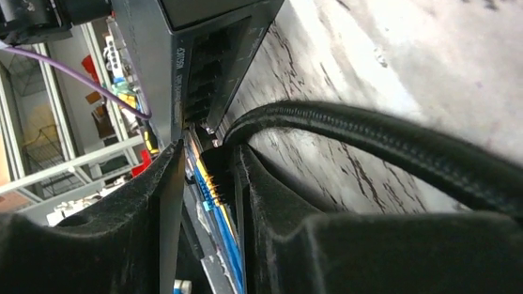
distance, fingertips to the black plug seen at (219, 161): 0.005 metres
